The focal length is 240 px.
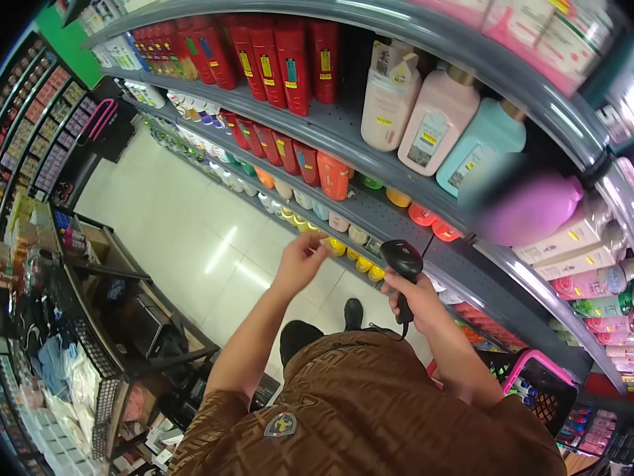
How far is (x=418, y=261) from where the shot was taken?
39.5 cm

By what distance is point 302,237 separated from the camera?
1.559ft

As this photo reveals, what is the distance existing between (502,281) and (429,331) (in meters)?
0.495

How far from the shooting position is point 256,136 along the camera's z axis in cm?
66.1

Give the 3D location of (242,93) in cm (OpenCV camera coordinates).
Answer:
(-17.4, -33.4, 47.1)

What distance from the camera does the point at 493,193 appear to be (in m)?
0.312

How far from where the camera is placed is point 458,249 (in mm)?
666

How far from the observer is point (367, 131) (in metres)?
0.375

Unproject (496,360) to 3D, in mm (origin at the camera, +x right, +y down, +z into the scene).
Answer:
(666, 449, 636)

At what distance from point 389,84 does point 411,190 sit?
0.659 feet

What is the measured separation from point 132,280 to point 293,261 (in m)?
1.494

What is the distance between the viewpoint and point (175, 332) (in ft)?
4.037

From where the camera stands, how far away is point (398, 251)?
413mm

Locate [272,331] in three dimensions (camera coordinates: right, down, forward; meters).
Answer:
(-0.082, 0.168, 0.413)

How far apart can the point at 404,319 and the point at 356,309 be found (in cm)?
98.5

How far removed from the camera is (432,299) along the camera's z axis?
37.2cm
